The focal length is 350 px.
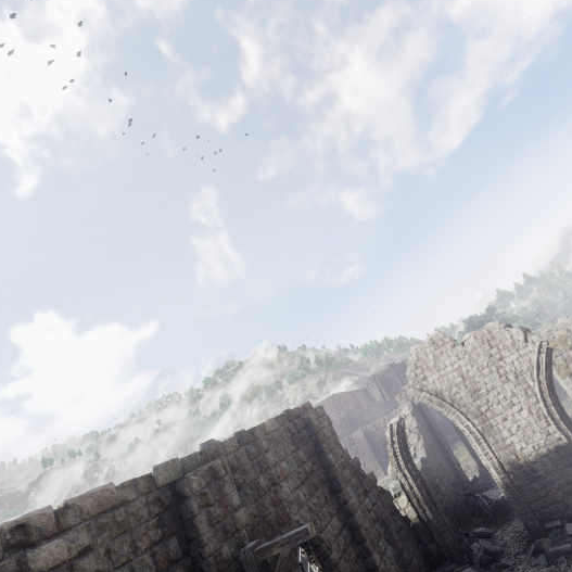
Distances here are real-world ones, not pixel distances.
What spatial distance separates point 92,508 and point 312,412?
7.49 metres

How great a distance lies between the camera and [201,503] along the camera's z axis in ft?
23.9

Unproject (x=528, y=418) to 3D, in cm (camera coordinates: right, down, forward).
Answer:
(885, 487, 1232)

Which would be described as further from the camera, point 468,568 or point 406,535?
point 406,535

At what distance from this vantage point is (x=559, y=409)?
1193cm

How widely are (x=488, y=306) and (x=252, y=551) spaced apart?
173ft

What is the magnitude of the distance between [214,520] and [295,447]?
4153 mm

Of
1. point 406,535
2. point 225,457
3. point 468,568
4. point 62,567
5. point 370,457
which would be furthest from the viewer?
point 370,457

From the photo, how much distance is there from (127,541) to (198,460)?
2.01 m

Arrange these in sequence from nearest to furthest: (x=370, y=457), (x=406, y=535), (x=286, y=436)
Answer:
(x=286, y=436) → (x=406, y=535) → (x=370, y=457)

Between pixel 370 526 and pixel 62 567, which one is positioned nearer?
pixel 62 567

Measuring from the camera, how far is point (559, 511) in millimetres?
11617

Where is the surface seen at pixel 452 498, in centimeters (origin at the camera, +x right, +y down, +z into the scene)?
(896, 1144, 1853)

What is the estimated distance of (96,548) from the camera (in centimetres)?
587

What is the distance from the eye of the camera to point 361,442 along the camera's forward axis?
36.8 m

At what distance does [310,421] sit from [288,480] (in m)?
2.33

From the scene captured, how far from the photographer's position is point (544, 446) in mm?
11991

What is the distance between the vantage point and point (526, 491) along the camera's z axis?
12.1 meters

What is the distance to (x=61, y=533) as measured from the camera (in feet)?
18.6

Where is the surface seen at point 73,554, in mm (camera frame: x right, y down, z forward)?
(-3164, 4042, 5604)

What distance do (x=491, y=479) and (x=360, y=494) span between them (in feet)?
37.4

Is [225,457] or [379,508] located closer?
[225,457]

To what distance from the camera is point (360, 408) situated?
5732 cm
